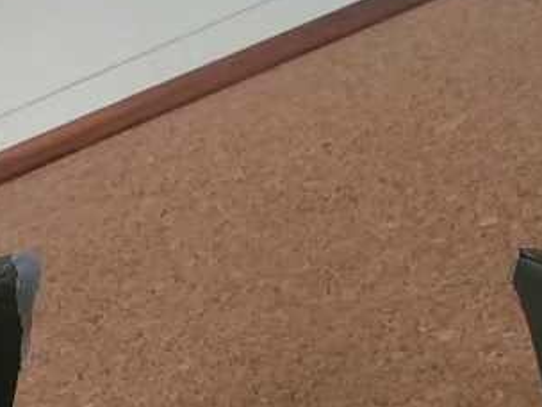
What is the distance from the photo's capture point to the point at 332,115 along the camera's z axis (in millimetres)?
222

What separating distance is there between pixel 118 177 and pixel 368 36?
10.3 centimetres

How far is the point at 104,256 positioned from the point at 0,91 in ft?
0.545

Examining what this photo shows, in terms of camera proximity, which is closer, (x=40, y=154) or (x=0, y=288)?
(x=0, y=288)

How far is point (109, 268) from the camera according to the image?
0.192 meters

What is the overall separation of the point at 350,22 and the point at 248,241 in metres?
0.113

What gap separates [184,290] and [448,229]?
0.221 feet

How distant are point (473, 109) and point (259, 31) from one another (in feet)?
0.423

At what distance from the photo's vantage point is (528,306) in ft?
0.332

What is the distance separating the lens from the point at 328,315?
16.2cm

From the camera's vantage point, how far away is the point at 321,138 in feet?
0.702

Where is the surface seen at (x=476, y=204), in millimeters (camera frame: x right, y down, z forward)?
(51, 0, 178)

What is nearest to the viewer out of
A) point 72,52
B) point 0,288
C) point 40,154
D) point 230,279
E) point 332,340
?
point 0,288

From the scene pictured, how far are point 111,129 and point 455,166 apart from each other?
0.120 metres

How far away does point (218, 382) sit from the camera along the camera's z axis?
0.509ft

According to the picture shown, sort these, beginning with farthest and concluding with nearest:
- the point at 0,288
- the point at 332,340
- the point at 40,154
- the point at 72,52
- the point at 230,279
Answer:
the point at 72,52, the point at 40,154, the point at 230,279, the point at 332,340, the point at 0,288

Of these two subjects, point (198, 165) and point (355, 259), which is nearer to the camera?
point (355, 259)

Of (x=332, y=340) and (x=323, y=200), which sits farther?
(x=323, y=200)

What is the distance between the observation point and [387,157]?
20.0cm

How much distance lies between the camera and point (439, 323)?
0.503ft

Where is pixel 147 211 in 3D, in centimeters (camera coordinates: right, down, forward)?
(-3.7, 0.3, 20.7)

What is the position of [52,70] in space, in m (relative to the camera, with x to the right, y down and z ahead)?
(-0.104, -0.063, 0.327)

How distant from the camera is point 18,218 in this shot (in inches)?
8.71
